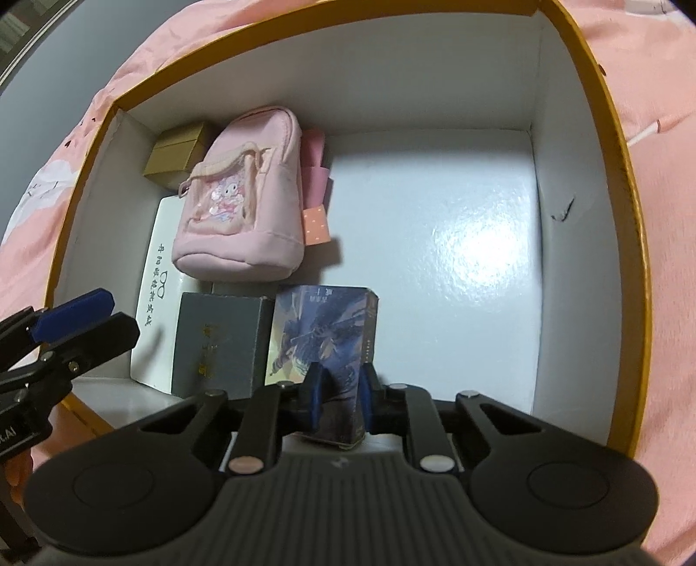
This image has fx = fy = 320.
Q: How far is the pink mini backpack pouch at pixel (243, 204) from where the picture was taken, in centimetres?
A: around 17.2 centimetres
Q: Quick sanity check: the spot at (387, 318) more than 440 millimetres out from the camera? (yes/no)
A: no
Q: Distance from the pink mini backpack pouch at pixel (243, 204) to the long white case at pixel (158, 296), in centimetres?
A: around 11.4 centimetres
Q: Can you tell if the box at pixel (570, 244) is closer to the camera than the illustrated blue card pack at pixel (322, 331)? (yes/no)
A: yes
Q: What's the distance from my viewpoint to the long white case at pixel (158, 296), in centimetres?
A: around 22.4 centimetres
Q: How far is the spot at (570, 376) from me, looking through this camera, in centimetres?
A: around 10.4 centimetres
